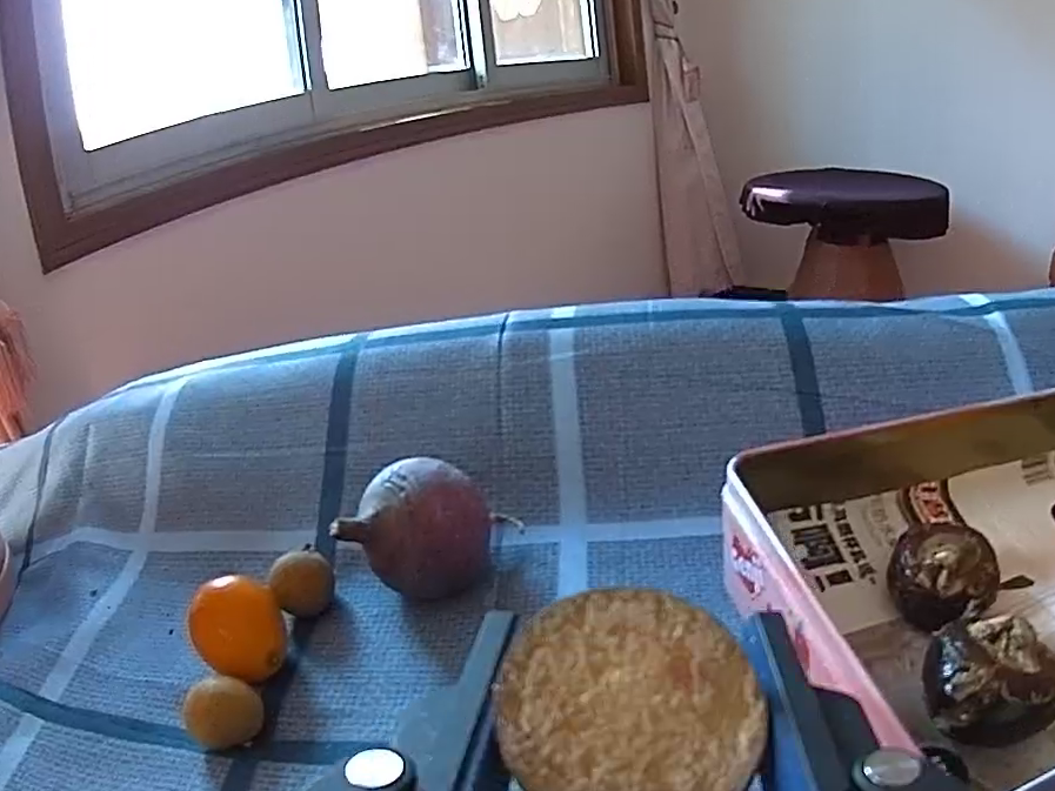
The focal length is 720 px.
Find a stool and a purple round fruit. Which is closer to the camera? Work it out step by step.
Stool: pixel (843, 223), depth: about 181.2 cm
Purple round fruit: pixel (426, 529), depth: about 23.7 cm
Comparison: 23.7 < 181.2
Closer to the camera: purple round fruit
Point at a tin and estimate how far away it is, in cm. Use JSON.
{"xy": [949, 427], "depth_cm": 25.9}
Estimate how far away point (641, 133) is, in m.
2.145
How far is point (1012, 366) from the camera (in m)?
0.303
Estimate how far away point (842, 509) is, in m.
0.265
